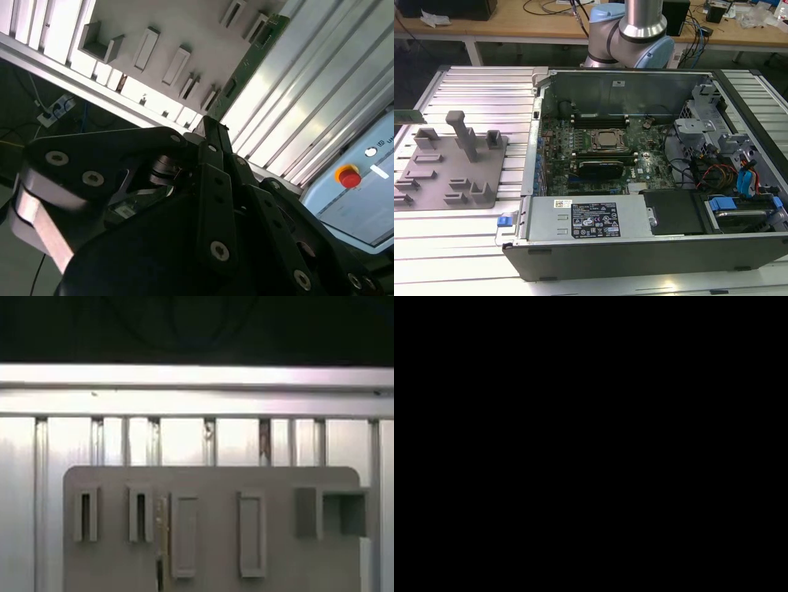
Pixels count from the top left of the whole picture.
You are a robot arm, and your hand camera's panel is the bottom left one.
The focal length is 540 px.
I'd like the distance from the camera to the surface at <165, 419>. Answer in inches. No need to be exact. Digits only.
Answer:
15
I'd like the distance from the camera to the surface at <171, 358>. Answer in inches. No need to be exact. Digits only.
Answer:
49
I'd like the distance from the camera to the surface at <195, 420>. Answer in inches. No need to be exact. Digits only.
Answer:
15
I'd like the distance from the camera to the surface at <203, 460>. Answer in inches. No need to be exact. Digits only.
Answer:
15
I'd like the distance from the camera to the surface at <40, 550>. Answer in inches. No need to be exact. Digits only.
Answer:
14
I'd like the distance from the camera to the surface at <308, 489>. Answer in inches. No need to be exact. Digits only.
Answer:
14
